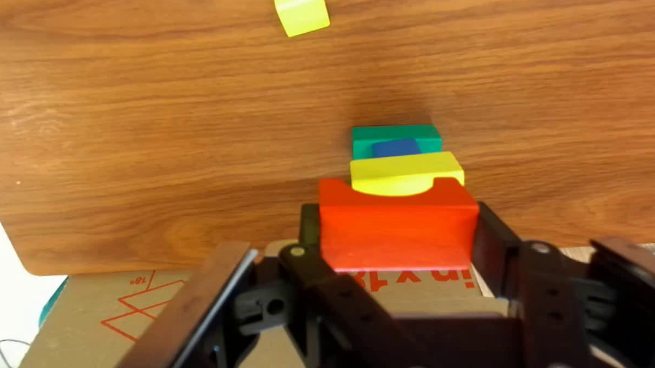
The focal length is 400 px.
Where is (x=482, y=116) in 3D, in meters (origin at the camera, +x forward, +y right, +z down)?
(0.283, 0.110, -0.048)

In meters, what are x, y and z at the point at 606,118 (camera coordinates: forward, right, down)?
(0.280, 0.196, -0.046)

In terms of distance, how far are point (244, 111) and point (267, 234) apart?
0.106m

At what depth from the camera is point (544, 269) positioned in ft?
0.354

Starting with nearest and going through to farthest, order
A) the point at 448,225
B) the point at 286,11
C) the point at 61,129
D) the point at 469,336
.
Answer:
the point at 469,336
the point at 448,225
the point at 286,11
the point at 61,129

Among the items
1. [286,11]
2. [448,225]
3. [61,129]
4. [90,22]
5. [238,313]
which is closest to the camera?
[238,313]

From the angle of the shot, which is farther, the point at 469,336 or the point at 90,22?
the point at 90,22

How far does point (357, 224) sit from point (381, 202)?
0.041 feet

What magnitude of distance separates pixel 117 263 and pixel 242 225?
0.123 m

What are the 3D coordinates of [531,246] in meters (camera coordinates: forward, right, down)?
(0.124, 0.063, 0.020)

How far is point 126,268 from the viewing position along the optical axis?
0.357 m

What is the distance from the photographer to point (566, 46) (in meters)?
0.260

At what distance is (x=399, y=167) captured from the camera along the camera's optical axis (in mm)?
218

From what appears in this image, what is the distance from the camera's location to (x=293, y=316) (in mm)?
119

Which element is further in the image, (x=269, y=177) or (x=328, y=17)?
(x=269, y=177)

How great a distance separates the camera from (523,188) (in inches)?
12.08

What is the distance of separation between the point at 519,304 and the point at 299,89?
0.219m

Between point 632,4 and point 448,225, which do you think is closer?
point 448,225

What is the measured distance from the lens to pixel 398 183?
0.206 meters

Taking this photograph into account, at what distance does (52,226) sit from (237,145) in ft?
0.601

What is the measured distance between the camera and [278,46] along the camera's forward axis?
0.881ft

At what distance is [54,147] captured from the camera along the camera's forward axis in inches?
12.15

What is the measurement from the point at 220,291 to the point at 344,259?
0.201 feet
